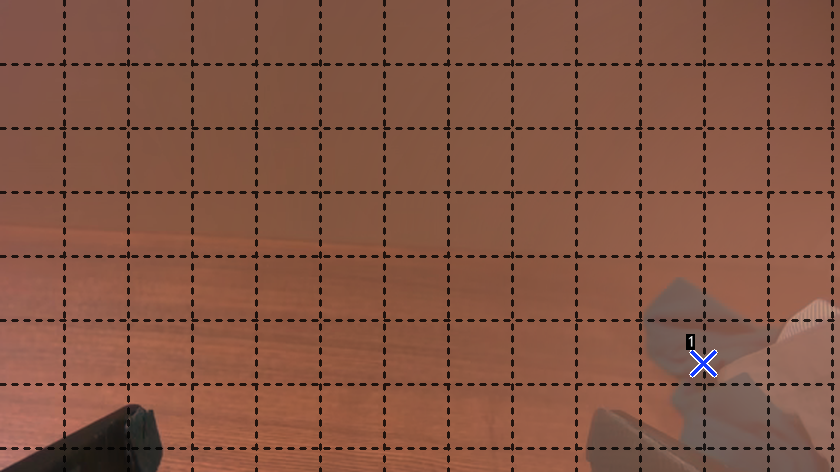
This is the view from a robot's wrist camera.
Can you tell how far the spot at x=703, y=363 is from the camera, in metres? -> 0.373 m
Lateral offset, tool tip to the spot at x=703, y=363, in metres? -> 0.264 m right
